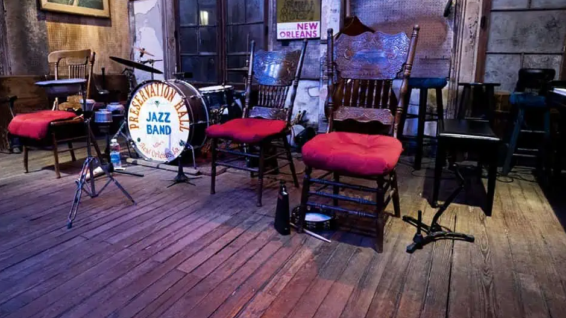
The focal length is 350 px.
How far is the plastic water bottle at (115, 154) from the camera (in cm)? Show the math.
Edges: (113, 138), (117, 169)
Real size ≈ 35.6 cm
Size in the image = √((117 − 113)² + (169 − 138)²) = 31 px
Distance = focal length × real size / size in the image = 350 × 35.6 / 31 = 401.9 cm
